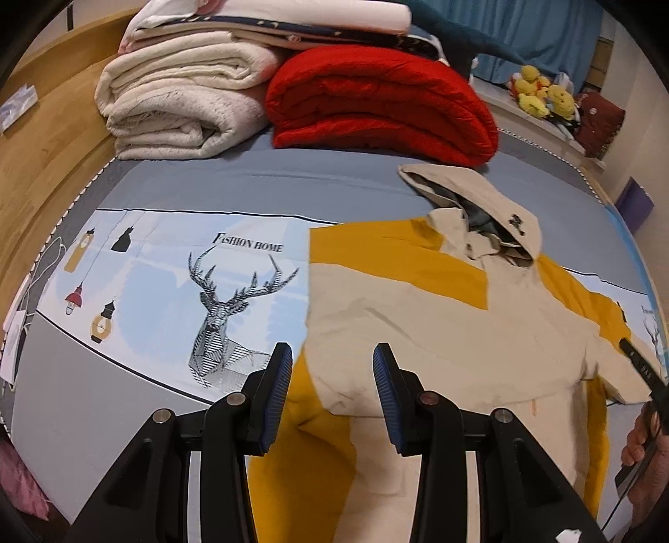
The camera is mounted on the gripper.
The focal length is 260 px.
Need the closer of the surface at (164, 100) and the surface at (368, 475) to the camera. the surface at (368, 475)
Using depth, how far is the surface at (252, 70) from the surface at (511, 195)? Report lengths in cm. 70.6 centimetres
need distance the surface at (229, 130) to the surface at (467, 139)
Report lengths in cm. 54.2 centimetres
